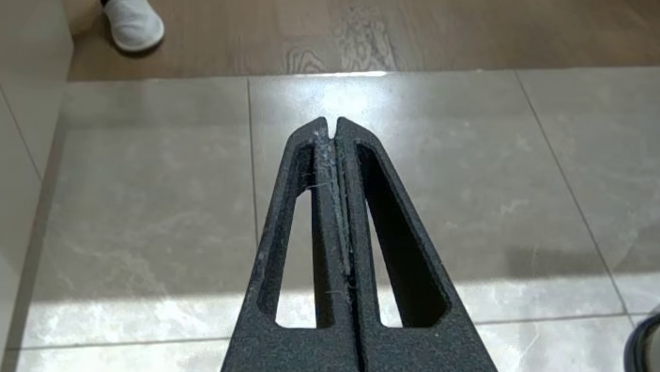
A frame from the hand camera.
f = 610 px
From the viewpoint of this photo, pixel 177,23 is 1.5 metres away.
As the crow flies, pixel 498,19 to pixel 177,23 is 0.8 metres.
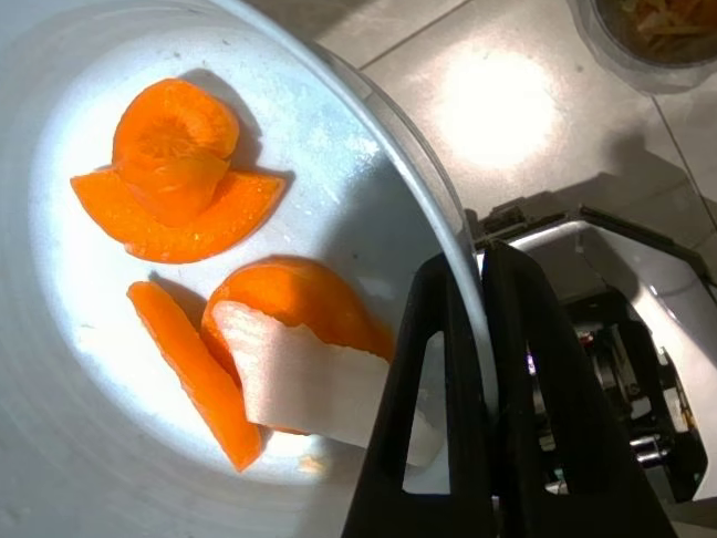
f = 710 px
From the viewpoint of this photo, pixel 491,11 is 1.0 metres away.
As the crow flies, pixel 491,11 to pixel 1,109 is 1.0 metres.
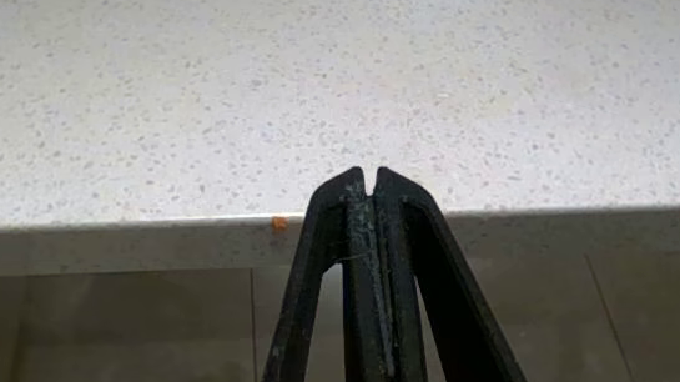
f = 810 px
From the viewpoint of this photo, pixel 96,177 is 0.4 metres away.
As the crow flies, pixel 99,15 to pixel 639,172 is 0.3 metres.
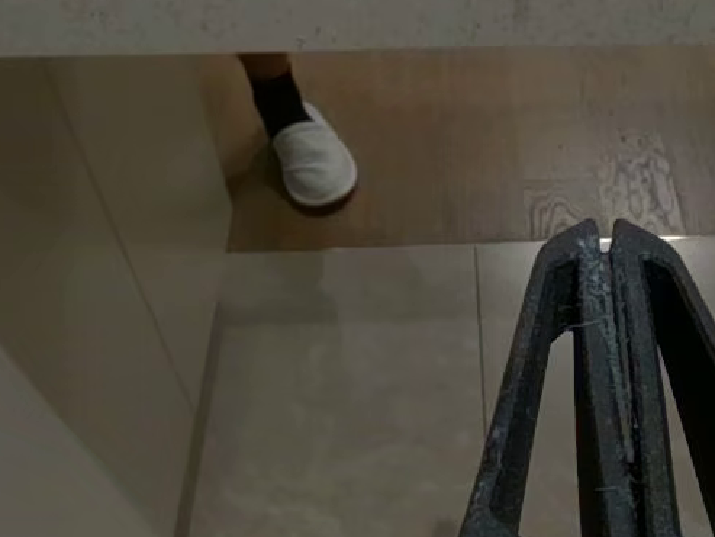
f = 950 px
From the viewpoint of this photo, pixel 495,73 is 1.8 metres away.
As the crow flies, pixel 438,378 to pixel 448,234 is 0.3 metres.
